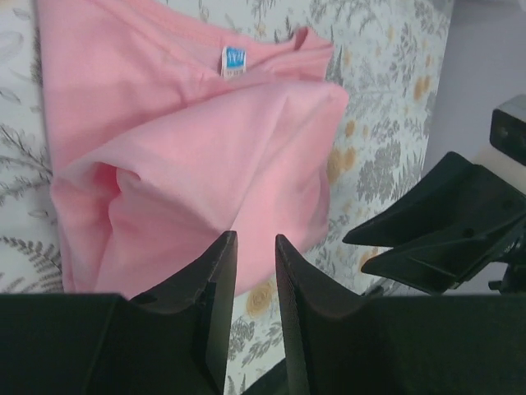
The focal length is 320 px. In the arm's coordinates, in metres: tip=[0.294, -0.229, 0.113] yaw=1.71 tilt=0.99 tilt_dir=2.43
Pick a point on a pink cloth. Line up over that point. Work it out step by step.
Pink cloth: at (173, 154)
Spot straight below the gripper: (205, 222)
Error right in the image ≈ -0.006 m
Error up in the image ≈ 0.035 m
Image right, in the arm's axes = (cos(yaw), sin(yaw)) = (cos(1.71), sin(1.71)) = (-0.139, 0.990)
Image up, in the arm's axes = (-sin(yaw), cos(yaw)) = (-0.990, -0.139)
Move = error right × image right + error up × image up = -0.006 × (-0.139, 0.990) + 0.035 × (-0.990, -0.139) = (-0.034, -0.011) m
Goal = tip + move = (0.294, -0.229) + (-0.034, -0.011) = (0.260, -0.240) m
Length of the move = √((-0.034)² + (-0.011)²) = 0.036 m
Lined up already (within 0.02 m)? 0.036 ≥ 0.02, so no
